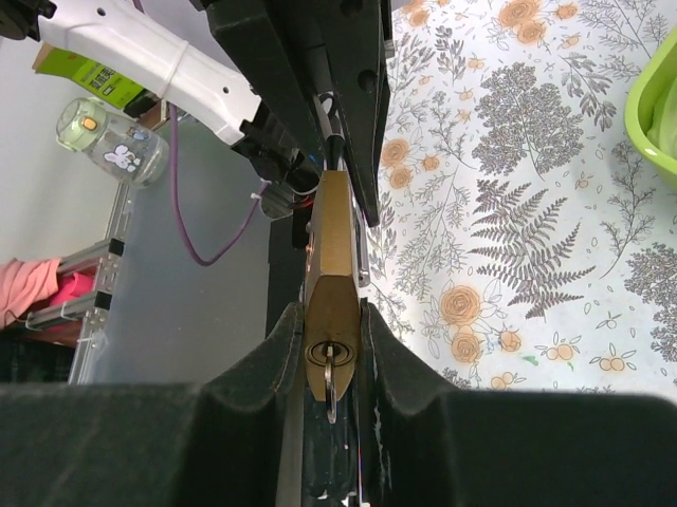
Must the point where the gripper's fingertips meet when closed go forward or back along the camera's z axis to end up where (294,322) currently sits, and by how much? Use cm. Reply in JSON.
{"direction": "back", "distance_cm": 2.9}

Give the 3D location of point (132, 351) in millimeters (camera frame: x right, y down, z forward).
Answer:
(-332, 150, 665)

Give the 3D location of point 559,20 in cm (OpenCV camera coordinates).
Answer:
(24.4, -26.4, 45.6)

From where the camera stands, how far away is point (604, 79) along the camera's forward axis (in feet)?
1.327

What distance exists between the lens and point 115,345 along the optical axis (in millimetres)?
696

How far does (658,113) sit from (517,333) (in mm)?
201

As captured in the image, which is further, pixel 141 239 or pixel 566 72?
pixel 141 239

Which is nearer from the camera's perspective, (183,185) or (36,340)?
(183,185)

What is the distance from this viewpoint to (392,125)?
1.746 ft

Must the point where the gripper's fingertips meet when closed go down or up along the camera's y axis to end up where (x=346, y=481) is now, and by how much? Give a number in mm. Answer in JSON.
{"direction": "down", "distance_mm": 198}

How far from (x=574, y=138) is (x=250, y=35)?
0.366 meters

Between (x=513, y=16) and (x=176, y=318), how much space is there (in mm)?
613

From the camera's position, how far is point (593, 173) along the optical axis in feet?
1.240

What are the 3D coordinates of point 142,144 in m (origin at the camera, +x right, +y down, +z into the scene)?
(-0.371, -0.215, 0.779)

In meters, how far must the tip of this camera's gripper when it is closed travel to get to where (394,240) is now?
0.329

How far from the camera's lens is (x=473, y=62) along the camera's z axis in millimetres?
500

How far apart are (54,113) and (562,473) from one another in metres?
2.647

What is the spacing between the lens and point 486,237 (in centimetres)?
41.2

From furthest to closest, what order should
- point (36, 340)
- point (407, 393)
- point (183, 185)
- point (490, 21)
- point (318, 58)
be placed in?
point (36, 340), point (183, 185), point (490, 21), point (318, 58), point (407, 393)

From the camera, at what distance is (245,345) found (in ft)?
1.766

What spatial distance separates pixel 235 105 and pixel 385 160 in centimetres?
19.2

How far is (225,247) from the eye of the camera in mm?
589

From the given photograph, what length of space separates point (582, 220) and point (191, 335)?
509mm

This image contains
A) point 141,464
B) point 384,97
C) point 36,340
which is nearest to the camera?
point 141,464

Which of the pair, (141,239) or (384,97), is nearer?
(384,97)

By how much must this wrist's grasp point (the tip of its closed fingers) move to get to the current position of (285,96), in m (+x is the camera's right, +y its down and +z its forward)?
(-0.021, -0.085, 0.021)

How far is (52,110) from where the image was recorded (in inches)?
82.18
